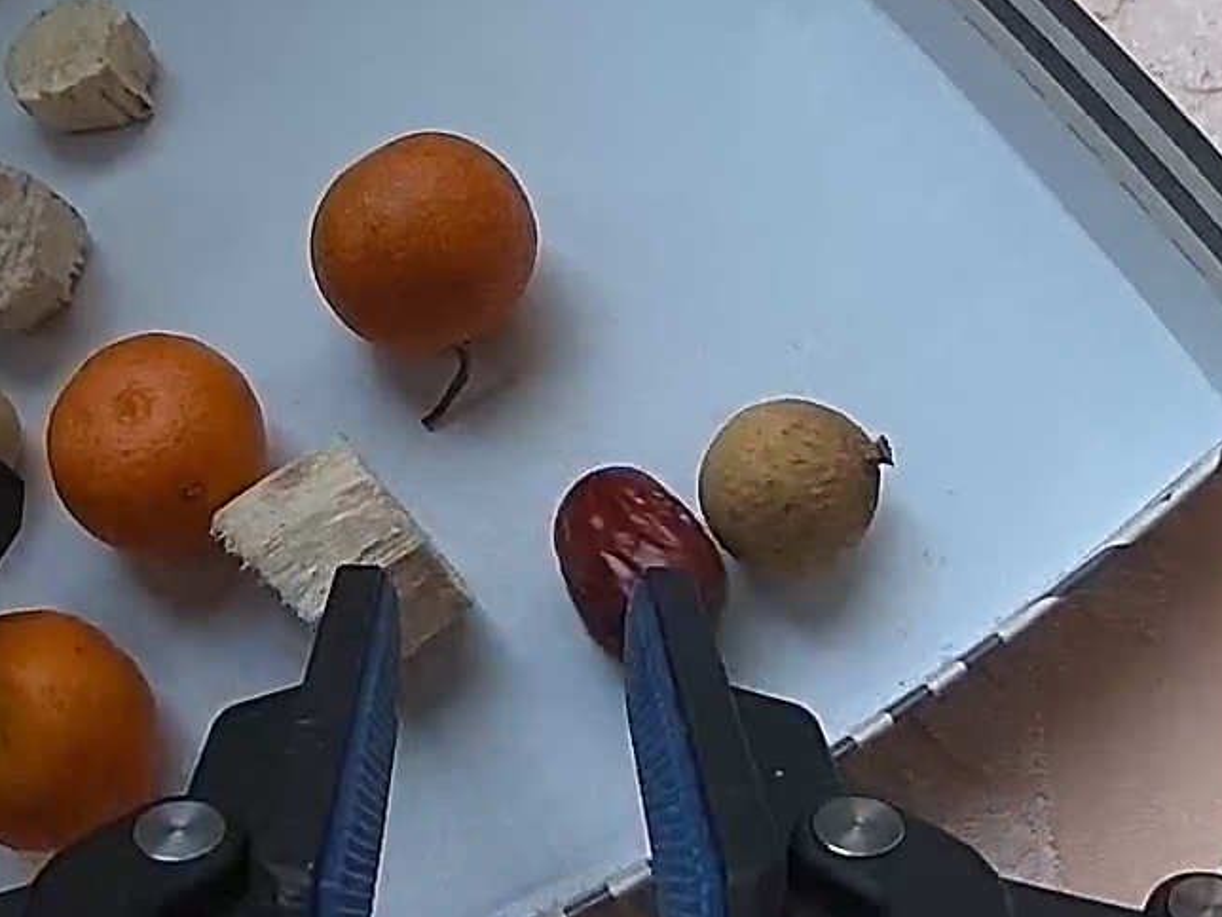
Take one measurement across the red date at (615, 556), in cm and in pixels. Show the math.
True size ≈ 1.9 cm
Edges: (564, 576), (701, 525)
Size in the image = √((701 - 564)² + (576 - 525)²) = 146 px
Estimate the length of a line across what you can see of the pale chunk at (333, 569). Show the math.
True size ≈ 1.9 cm
Edges: (291, 608), (404, 506)
Size in the image = √((404 - 291)² + (608 - 506)²) = 152 px
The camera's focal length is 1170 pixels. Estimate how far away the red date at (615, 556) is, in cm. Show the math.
Distance from the camera = focal length · true size / size in the image = 1170 · 1.9 / 146 = 15.2 cm
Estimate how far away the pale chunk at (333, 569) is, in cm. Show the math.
Distance from the camera = focal length · true size / size in the image = 1170 · 1.9 / 152 = 14.6 cm
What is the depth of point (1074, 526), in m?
0.155
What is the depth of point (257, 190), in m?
0.200
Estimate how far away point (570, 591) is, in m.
0.155
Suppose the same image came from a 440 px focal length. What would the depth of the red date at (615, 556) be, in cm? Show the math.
Distance from the camera = focal length · true size / size in the image = 440 · 1.9 / 146 = 5.7 cm
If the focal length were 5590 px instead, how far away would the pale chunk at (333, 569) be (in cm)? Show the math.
Distance from the camera = focal length · true size / size in the image = 5590 · 1.9 / 152 = 69.9 cm
